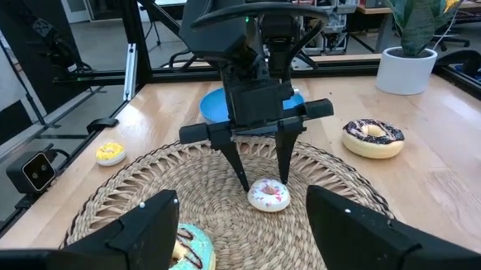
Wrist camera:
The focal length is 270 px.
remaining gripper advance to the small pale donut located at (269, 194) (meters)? Still 0.171 m.
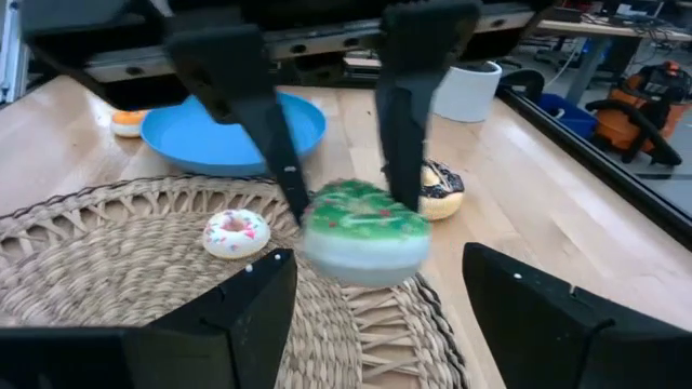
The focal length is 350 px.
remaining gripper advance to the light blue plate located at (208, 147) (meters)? Still 0.285 m.
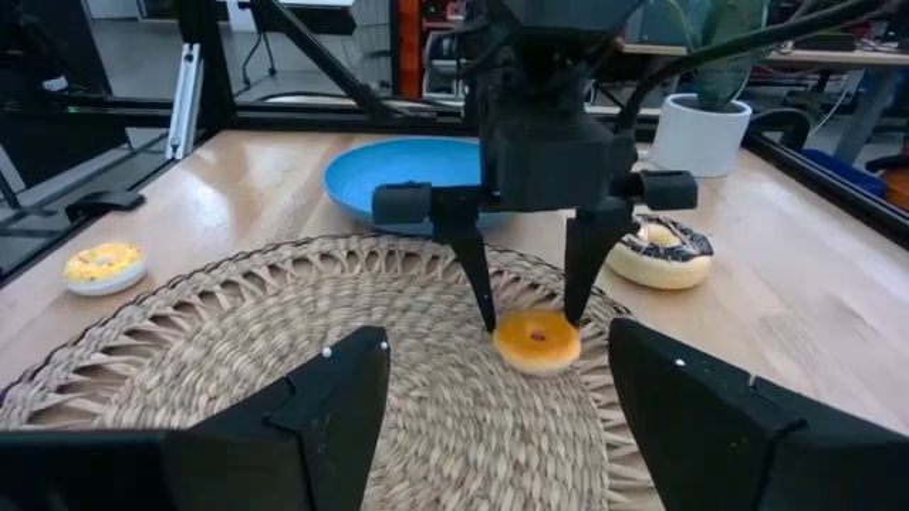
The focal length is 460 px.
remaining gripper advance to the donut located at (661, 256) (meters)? Still 0.216 m.
